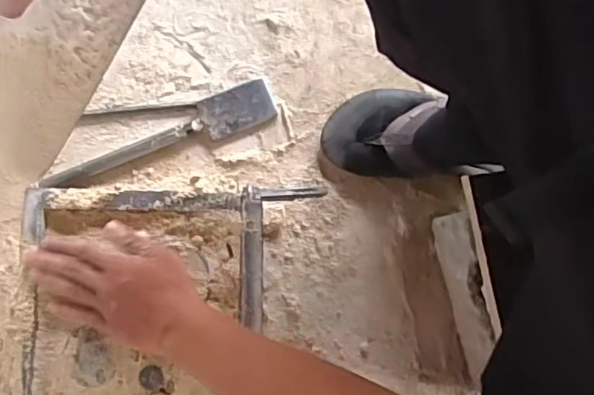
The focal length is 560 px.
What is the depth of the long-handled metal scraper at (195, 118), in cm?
70.1
